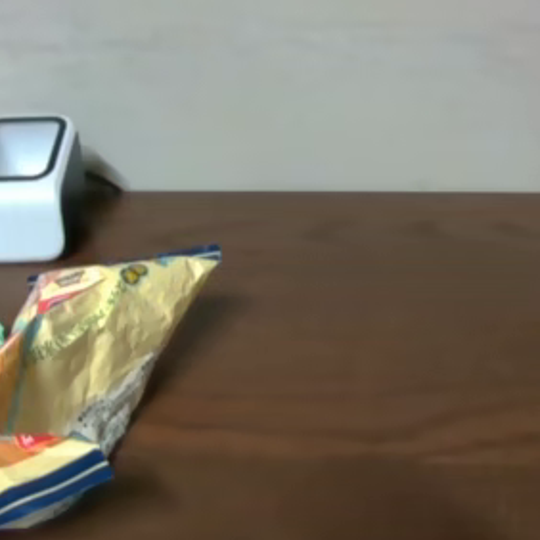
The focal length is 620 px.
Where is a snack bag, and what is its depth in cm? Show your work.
Pixel: (94, 360)
Edges: (1, 348), (111, 449)
Apparent size = √((111 - 1)² + (449 - 348)²) = 149 px
Real size ≈ 7.6 cm
Distance from the camera = focal length · real size / apparent size = 620 · 7.6 / 149 = 31.6 cm
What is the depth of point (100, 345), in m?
0.338
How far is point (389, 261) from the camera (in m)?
0.485
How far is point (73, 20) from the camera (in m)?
0.544
